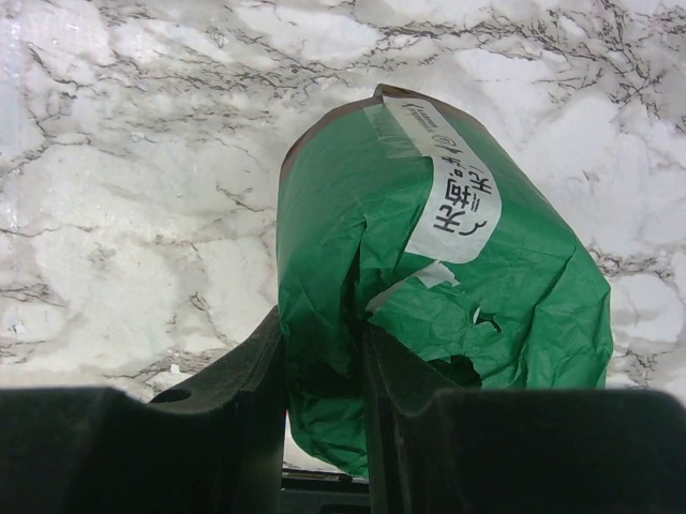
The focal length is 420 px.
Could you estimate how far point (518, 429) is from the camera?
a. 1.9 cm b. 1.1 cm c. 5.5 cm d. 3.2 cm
d.

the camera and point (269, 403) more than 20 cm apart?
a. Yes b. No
b.

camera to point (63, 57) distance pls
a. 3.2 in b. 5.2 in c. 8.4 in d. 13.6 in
c.

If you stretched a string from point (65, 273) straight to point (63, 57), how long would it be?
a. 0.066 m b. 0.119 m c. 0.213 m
b.

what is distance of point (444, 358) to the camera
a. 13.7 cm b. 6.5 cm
a.

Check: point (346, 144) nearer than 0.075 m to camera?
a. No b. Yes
a.

